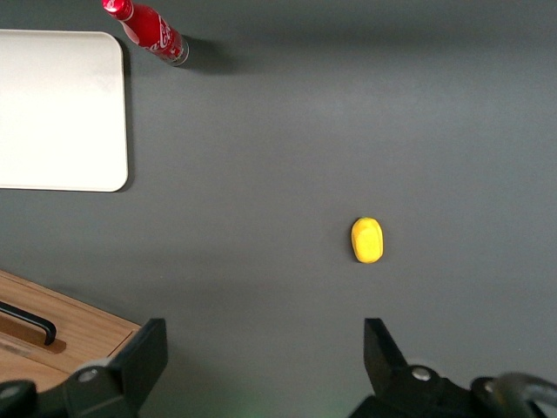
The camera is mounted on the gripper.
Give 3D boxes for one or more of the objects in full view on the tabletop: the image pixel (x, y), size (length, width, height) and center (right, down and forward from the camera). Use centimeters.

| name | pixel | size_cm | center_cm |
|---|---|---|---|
| yellow computer mouse | [366, 232] | [7.4, 4.8, 4.1] | [15.1, 5.2, 57.6] |

